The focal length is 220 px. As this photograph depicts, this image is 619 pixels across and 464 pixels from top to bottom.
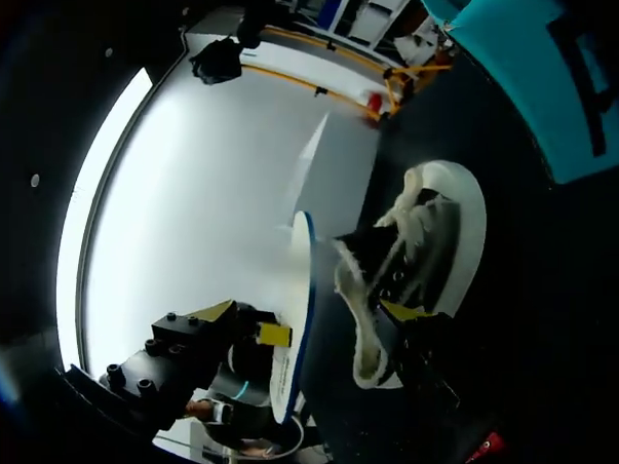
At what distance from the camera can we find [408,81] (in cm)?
163.4

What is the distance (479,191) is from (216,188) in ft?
5.469

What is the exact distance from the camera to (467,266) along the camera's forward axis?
155 millimetres

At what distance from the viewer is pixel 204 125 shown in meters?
1.550

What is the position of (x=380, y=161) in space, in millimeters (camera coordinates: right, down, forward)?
(156, -155, 445)

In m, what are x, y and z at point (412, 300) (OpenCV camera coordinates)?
(0.086, 0.057, 0.161)

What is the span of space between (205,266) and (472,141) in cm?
165.3

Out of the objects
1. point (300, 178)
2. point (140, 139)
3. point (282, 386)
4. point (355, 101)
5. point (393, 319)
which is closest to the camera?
point (393, 319)

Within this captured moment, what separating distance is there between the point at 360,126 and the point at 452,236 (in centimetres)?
39.7

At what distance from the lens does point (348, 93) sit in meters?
2.017

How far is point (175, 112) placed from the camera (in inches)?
58.68

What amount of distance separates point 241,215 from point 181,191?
1.771ft

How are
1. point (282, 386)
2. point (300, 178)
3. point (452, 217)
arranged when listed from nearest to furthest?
point (452, 217) → point (282, 386) → point (300, 178)

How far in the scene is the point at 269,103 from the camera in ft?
5.602

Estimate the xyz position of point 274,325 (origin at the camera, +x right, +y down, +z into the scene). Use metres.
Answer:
(-0.036, 0.099, 0.211)

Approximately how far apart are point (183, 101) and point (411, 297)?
2262mm

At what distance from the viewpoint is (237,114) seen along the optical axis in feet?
5.343

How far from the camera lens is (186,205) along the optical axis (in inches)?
58.07

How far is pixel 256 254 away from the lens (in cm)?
159.0

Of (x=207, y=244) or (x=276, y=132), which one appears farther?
(x=276, y=132)

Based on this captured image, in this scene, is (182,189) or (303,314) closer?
(303,314)

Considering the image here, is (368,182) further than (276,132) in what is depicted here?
No

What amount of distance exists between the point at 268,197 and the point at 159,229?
91.8 centimetres
